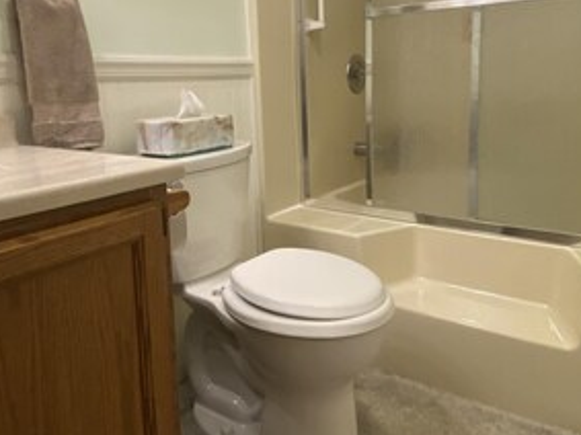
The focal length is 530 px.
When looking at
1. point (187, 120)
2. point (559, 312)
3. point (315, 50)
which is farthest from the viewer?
point (315, 50)

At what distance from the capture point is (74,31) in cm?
112

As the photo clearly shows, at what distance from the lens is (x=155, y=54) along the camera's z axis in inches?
54.8

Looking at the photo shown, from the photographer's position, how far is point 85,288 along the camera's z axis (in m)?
0.73

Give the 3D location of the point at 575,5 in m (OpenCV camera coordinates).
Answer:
(0.87, -0.66, 1.57)

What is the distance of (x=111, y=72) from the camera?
129 centimetres

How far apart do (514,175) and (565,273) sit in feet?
1.41

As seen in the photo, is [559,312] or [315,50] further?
[315,50]

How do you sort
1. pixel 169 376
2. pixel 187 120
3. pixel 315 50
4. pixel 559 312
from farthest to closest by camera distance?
1. pixel 315 50
2. pixel 559 312
3. pixel 187 120
4. pixel 169 376

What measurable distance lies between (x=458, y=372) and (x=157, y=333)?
3.34ft

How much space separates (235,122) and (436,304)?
86 cm

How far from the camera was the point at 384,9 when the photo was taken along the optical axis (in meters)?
1.91

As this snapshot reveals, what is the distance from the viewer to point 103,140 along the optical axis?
122cm

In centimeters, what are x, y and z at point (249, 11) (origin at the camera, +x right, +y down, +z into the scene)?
(-14, -69, 169)

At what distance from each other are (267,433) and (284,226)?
72 cm

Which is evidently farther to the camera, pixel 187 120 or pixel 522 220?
pixel 522 220

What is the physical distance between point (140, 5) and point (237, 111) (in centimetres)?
48

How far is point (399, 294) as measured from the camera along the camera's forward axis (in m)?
1.74

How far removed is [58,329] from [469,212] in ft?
4.92

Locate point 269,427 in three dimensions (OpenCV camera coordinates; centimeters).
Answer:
(-5, 48, 128)

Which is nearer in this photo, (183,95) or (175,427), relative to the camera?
(175,427)

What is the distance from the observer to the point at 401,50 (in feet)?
6.34

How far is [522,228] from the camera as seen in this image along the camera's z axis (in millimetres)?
1672
